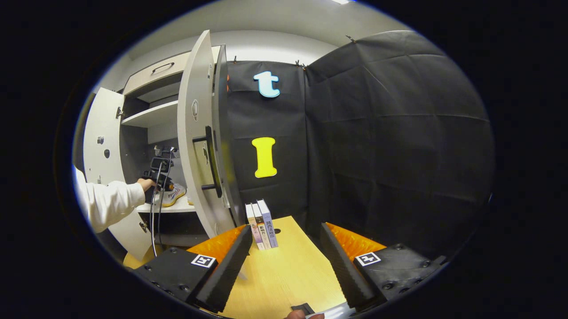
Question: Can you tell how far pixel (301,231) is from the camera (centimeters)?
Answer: I'd estimate 74.2 cm.

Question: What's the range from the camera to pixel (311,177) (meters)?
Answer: Estimated at 1.109 m.

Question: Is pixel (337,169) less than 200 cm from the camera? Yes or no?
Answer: Yes

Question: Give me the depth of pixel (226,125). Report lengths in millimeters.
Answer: 604 mm or so.

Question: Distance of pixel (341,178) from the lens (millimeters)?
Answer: 841 mm from the camera.

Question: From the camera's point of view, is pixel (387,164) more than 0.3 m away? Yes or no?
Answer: Yes

